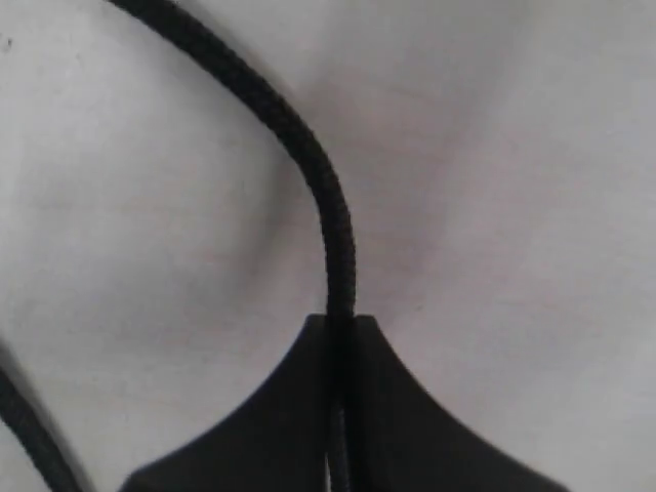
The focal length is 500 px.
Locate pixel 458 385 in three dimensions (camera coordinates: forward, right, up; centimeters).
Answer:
(14.8, 3.8, -4.6)

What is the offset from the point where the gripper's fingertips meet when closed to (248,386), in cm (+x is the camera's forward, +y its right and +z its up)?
(1.6, -2.3, -0.9)

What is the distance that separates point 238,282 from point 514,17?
0.086 m

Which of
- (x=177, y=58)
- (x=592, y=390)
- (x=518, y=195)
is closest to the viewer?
(x=177, y=58)

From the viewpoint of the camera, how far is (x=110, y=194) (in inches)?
4.35

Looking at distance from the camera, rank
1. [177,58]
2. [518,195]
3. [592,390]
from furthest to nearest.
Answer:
[592,390] → [518,195] → [177,58]

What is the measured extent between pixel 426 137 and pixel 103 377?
9.9cm

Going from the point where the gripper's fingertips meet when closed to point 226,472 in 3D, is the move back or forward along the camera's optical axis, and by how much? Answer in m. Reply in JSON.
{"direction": "back", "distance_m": 0.064}

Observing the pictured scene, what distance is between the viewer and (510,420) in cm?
15.6

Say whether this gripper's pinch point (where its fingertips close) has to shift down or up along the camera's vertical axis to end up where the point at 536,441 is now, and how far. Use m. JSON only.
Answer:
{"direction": "down", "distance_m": 0.034}

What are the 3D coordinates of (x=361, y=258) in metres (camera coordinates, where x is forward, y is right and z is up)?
(0.126, 0.008, -0.008)

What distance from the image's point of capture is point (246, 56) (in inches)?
4.10

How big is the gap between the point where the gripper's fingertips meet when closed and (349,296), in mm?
17

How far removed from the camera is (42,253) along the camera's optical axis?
11.3 cm

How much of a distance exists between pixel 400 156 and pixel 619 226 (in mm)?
64

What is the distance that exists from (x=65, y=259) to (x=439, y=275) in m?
0.090

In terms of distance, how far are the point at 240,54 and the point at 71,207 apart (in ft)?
0.161

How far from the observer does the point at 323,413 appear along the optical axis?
7.7 centimetres

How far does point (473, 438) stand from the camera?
0.227 ft

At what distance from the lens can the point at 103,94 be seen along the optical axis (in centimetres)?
10.3

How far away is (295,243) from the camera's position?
4.79 inches

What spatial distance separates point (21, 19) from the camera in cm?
9.6

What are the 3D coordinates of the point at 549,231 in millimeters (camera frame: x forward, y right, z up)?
(132, 58, -1)

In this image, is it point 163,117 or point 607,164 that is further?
point 607,164

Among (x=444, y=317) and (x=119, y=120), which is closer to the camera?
(x=119, y=120)
